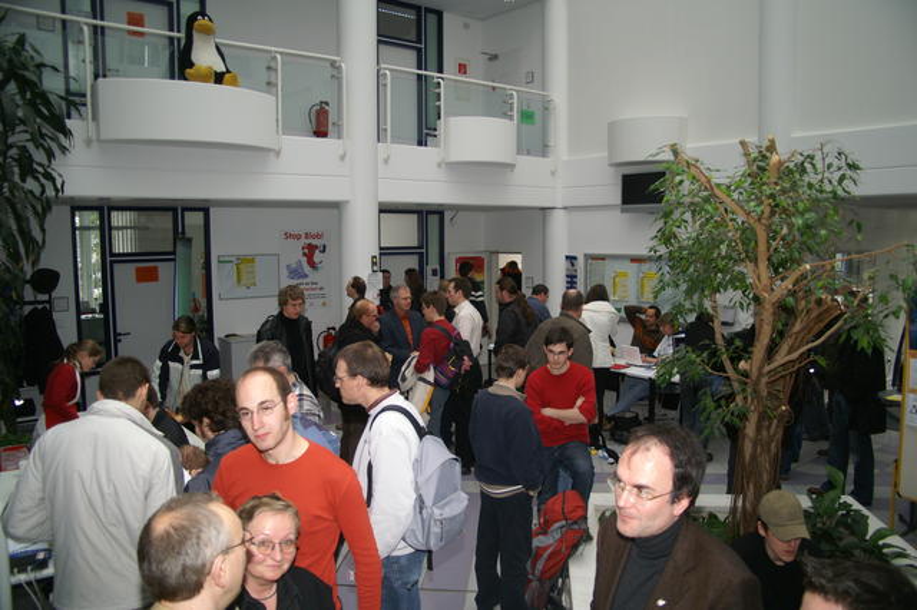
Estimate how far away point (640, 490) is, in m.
1.508
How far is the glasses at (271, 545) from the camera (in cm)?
185.6
